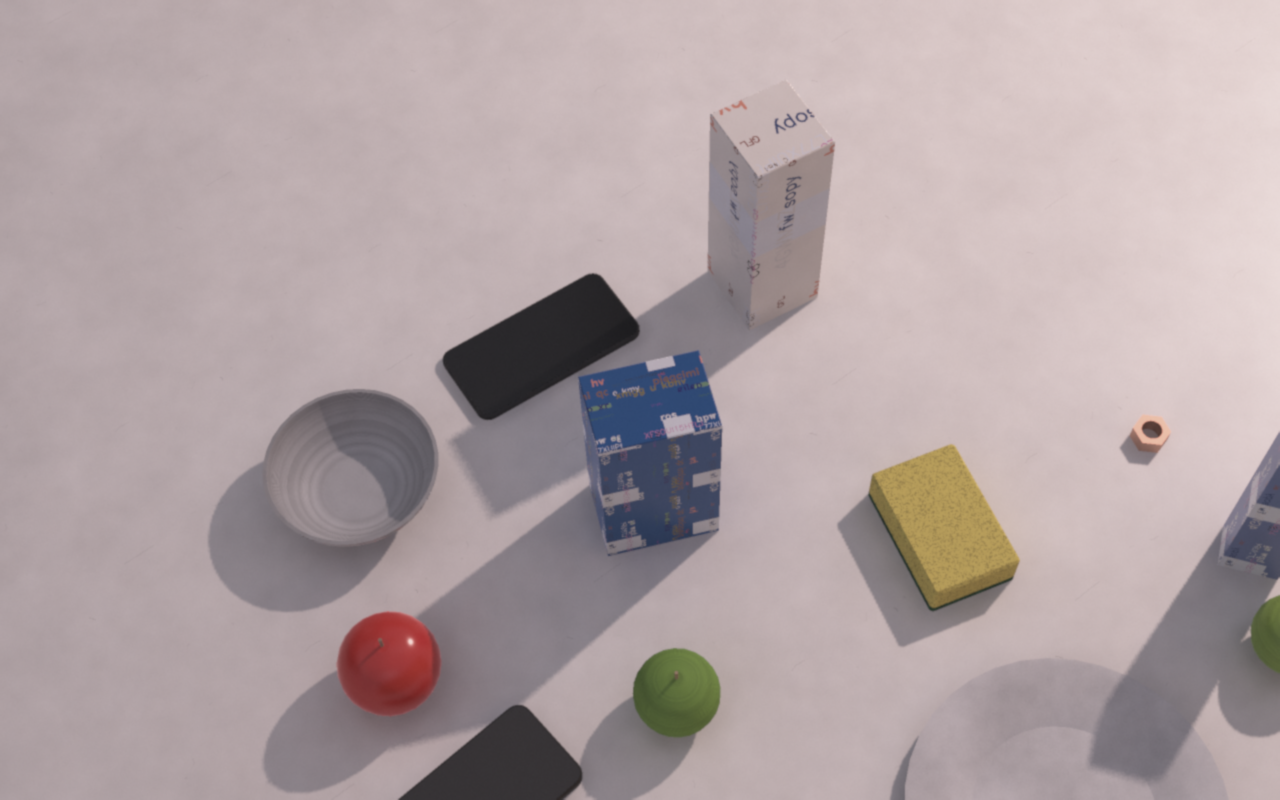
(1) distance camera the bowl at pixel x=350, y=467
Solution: Approximately 1.40 m.
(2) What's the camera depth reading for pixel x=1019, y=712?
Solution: Approximately 1.28 m.
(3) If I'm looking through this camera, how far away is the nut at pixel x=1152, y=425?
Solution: Approximately 1.40 m.
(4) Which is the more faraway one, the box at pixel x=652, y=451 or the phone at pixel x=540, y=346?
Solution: The phone.
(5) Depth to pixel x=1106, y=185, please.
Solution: Approximately 1.53 m.
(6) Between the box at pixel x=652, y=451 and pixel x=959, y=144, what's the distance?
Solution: Approximately 0.50 m.
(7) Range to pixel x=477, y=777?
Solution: Approximately 1.27 m.
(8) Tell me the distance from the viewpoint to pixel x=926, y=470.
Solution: Approximately 1.36 m.
